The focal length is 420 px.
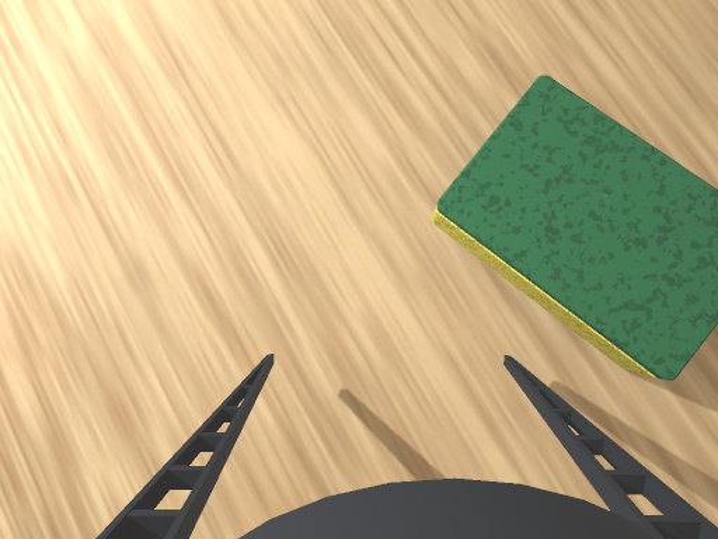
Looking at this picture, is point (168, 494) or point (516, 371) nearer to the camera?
point (516, 371)

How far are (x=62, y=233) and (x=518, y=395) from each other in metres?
0.240

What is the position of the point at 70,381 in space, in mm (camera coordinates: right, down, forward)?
(-143, 55, 209)

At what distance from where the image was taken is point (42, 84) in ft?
0.756

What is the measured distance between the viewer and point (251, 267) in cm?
20.9

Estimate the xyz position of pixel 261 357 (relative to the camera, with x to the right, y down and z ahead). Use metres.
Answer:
(-0.047, 0.042, 0.203)

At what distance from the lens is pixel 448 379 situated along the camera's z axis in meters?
0.195

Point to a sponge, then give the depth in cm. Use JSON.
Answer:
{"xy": [593, 229], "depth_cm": 16.9}

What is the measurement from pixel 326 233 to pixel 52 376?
6.05 inches

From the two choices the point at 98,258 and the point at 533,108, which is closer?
the point at 533,108

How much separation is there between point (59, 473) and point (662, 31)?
14.30 inches

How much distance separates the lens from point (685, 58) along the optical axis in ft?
0.669

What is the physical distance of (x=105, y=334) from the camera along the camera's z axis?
0.211 metres

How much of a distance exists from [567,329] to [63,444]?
0.246 meters

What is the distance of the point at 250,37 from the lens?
0.734 feet

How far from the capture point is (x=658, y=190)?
0.553ft

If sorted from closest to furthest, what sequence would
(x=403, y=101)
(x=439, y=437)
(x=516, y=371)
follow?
1. (x=516, y=371)
2. (x=439, y=437)
3. (x=403, y=101)

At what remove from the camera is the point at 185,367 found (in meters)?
0.206
